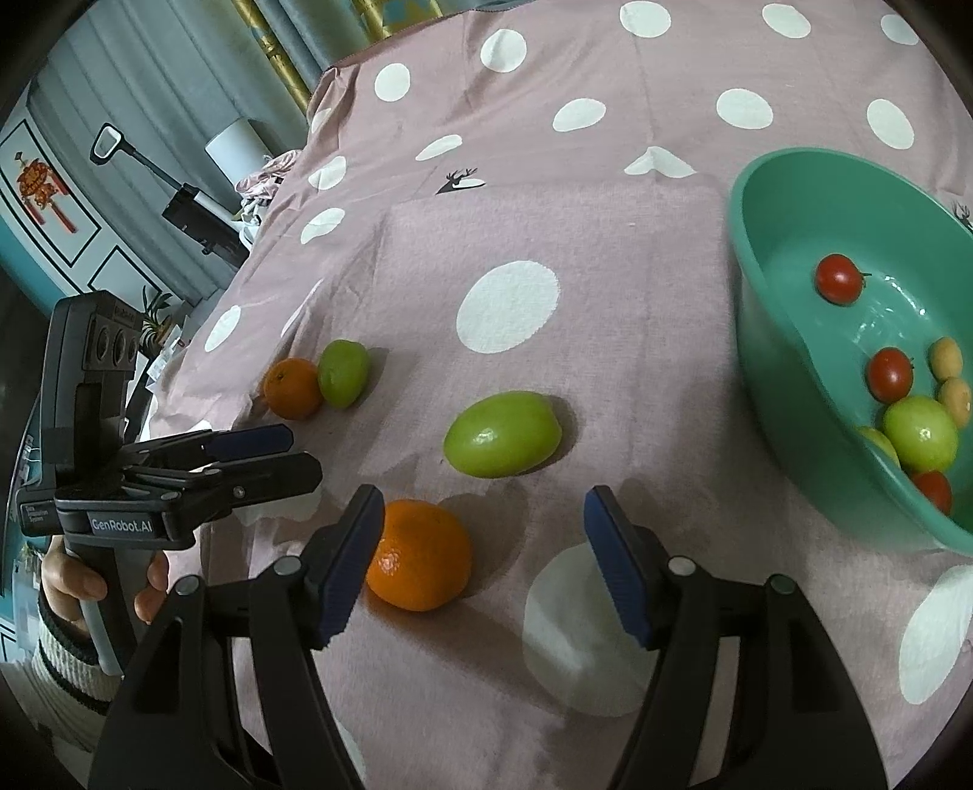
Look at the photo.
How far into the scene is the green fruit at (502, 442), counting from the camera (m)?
About 0.148 metres.
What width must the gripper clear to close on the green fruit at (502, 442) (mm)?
About 35 millimetres.
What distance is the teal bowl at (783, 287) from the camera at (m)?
About 0.154 metres.
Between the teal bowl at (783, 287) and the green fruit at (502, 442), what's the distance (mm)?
About 178 millimetres.
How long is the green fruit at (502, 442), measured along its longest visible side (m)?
About 0.052 metres.
